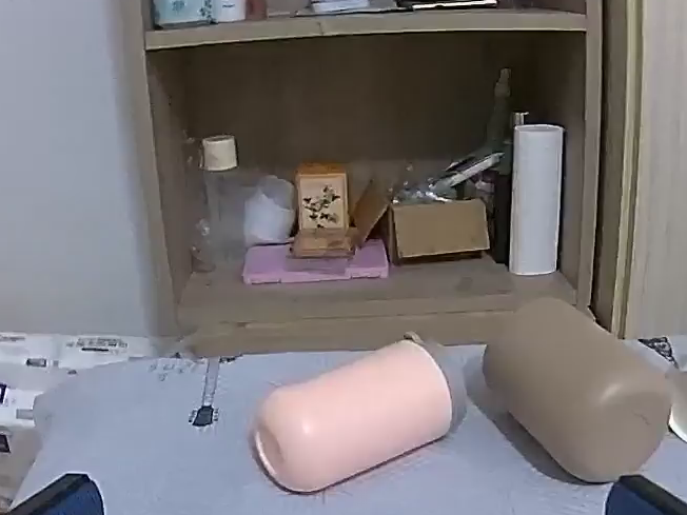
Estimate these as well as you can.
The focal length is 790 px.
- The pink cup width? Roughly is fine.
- about 2 inches
